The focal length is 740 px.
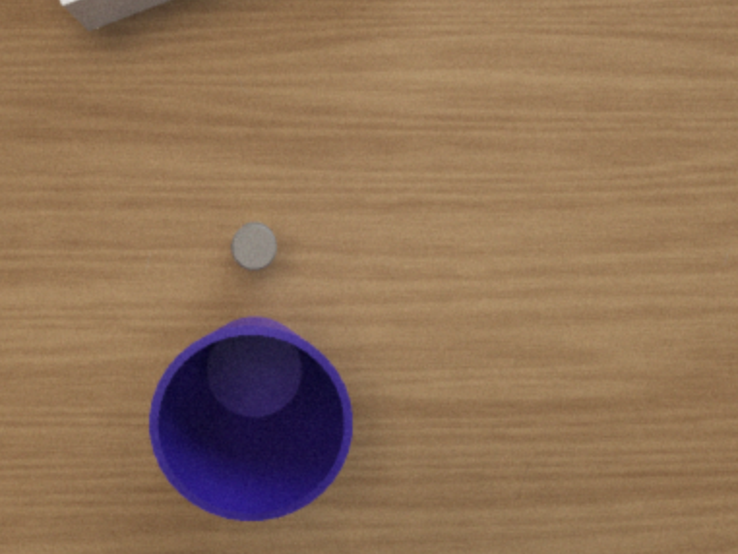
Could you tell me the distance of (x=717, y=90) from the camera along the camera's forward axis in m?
0.343

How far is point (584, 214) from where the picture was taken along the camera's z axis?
1.117ft

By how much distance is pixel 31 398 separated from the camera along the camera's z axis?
31.4cm

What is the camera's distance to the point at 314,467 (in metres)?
0.260

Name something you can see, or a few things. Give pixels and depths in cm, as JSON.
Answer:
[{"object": "cylinder", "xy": [254, 246], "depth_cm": 28.8}, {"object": "cup", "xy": [250, 421], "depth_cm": 32.0}]

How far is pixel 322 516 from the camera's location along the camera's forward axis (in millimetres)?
338

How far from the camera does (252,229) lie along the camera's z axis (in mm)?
287

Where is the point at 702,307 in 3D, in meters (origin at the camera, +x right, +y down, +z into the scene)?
(0.149, 0.015, 0.353)

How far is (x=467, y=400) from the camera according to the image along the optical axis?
13.47 inches

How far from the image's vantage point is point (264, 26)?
0.313 m
